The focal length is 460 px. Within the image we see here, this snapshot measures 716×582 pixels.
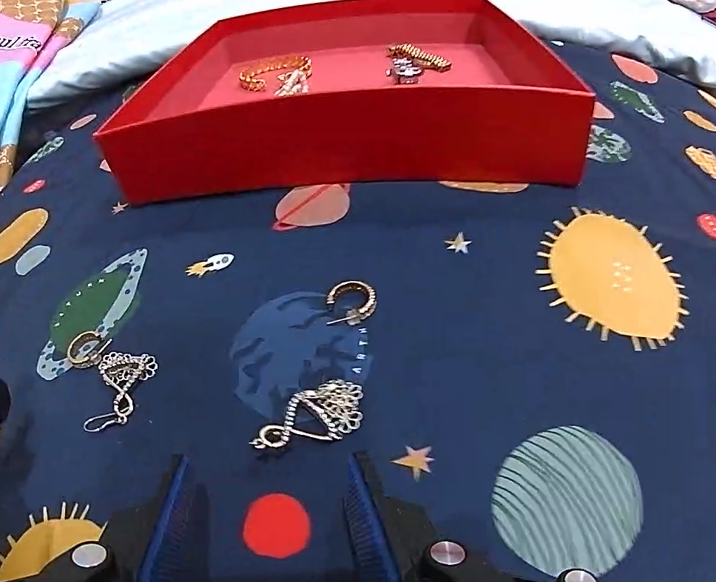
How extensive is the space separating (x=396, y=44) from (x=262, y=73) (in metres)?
0.122

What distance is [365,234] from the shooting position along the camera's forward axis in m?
0.196

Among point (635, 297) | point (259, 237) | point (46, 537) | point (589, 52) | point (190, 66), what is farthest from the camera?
point (589, 52)

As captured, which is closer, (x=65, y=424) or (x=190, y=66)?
(x=65, y=424)

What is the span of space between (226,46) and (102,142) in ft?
0.755

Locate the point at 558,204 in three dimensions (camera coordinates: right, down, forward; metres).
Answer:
(0.095, -0.043, 0.200)

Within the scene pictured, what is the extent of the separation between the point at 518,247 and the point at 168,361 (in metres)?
0.147

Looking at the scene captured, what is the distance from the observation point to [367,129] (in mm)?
197

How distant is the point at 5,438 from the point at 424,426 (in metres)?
0.162

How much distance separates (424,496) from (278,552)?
0.044 metres

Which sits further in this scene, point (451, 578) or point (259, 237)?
point (259, 237)

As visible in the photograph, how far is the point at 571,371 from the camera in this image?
5.64 inches

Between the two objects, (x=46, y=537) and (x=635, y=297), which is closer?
(x=46, y=537)

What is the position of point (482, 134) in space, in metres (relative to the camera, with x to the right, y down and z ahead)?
(0.058, -0.071, 0.194)

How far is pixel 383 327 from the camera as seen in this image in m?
0.162

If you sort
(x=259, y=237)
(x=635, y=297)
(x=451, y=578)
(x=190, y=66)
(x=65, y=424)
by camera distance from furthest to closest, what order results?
(x=190, y=66) > (x=259, y=237) > (x=635, y=297) > (x=65, y=424) > (x=451, y=578)

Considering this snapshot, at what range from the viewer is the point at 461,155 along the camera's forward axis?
20.4 centimetres

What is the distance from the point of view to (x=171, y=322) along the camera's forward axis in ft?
0.564

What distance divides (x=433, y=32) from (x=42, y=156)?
1.212 feet

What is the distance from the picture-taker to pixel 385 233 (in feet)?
0.641

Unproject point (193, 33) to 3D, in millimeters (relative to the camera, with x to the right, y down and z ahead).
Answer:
(-147, -263, 384)

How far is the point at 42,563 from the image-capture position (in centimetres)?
10.3

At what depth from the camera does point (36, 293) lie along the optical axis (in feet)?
0.639
